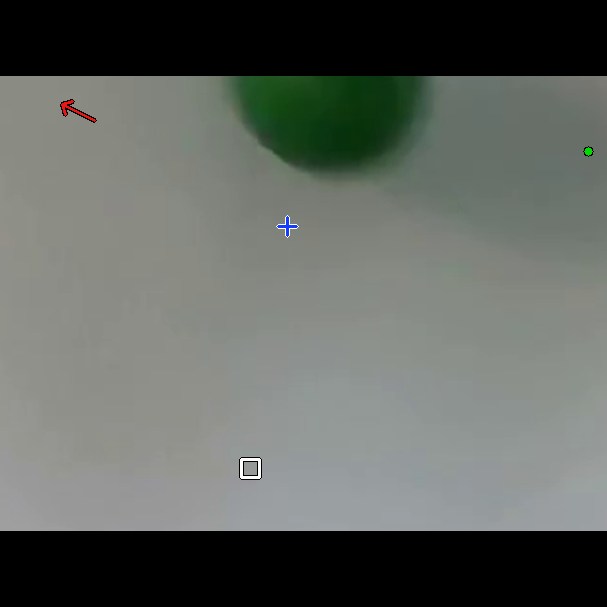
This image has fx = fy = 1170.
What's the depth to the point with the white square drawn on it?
around 298 mm
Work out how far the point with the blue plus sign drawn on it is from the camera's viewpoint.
around 290 mm
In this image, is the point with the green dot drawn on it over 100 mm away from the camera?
yes
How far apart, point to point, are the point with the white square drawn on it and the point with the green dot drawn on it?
around 129 mm
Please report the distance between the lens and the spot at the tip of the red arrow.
around 261 mm
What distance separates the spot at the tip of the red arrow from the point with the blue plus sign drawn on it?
around 62 mm
